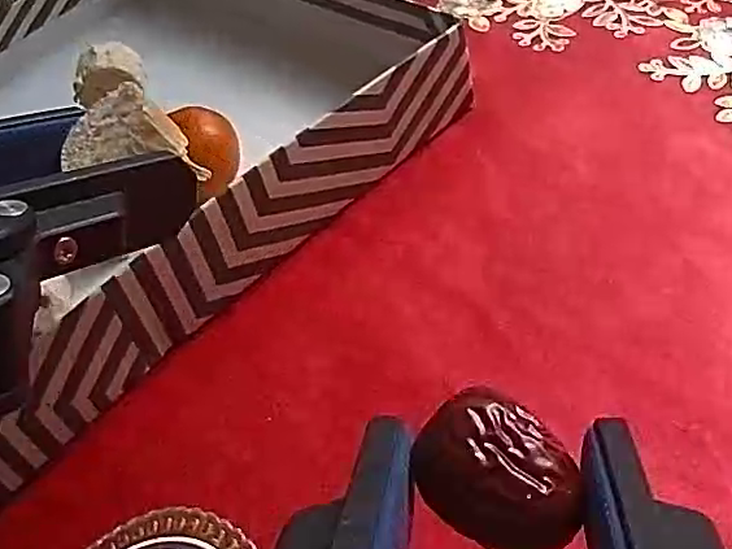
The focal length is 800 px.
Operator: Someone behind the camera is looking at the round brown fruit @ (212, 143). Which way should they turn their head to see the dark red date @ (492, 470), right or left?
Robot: Right.
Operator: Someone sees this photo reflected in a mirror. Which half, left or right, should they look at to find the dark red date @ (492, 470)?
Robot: Left.
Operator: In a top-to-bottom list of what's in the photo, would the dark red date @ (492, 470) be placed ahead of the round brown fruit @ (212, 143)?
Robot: No.
